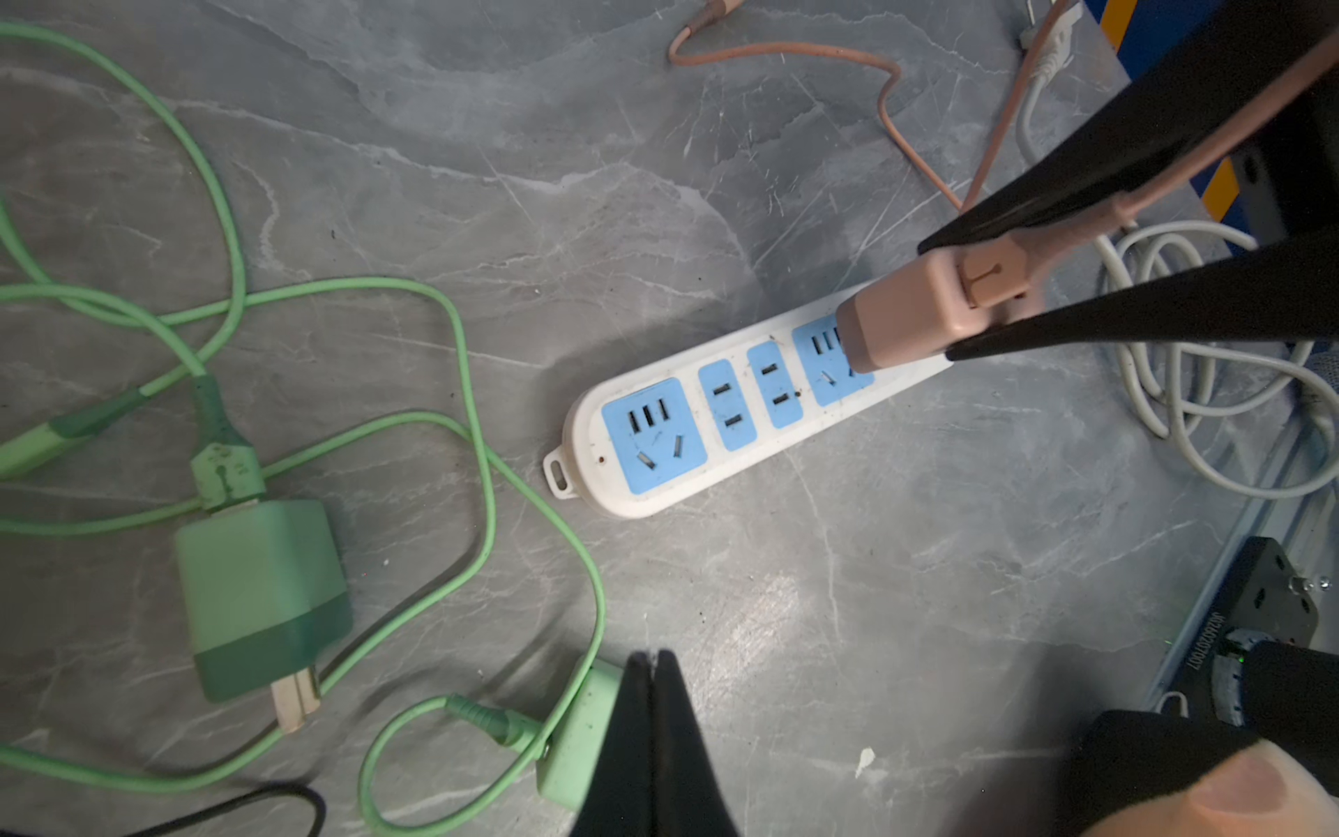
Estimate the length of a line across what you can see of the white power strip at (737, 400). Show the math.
True span ≈ 5.0 cm
Opposite edges: (708, 341), (765, 457)
Span in pixels = √((765 - 708)² + (457 - 341)²) = 129 px
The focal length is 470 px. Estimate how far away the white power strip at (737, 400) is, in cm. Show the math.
Depth = focal length × true span / span in pixels = 470 × 5.0 / 129 = 18.2 cm
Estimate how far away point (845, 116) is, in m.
0.269
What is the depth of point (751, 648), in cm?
21.1
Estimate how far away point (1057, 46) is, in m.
0.304
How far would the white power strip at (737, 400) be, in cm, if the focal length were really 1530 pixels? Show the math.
Depth = focal length × true span / span in pixels = 1530 × 5.0 / 129 = 59.3 cm
